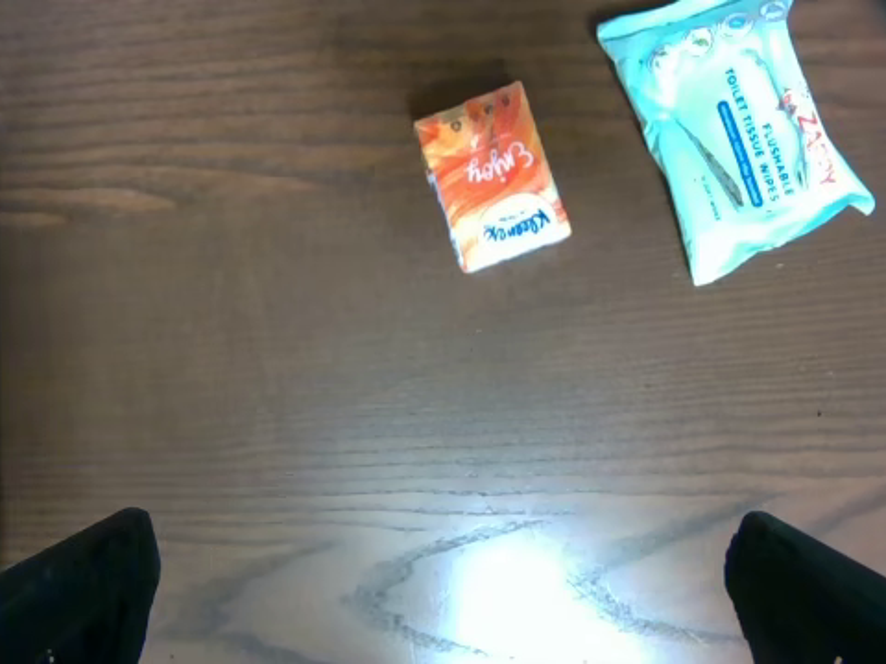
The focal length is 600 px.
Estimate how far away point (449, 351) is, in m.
0.305
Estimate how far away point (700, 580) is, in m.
0.300
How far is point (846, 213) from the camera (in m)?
0.292
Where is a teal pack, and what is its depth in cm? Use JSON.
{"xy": [742, 144], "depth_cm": 28.5}
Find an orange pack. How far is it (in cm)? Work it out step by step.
Location: (490, 176)
Edges: (465, 102), (519, 256)
Size in the image = √((519 − 465)² + (256 − 102)²) = 163 px
Physical size ≈ 7.4 cm
Depth = focal length × physical size ÷ size in the image = 600 × 7.4 ÷ 163 = 27.2 cm
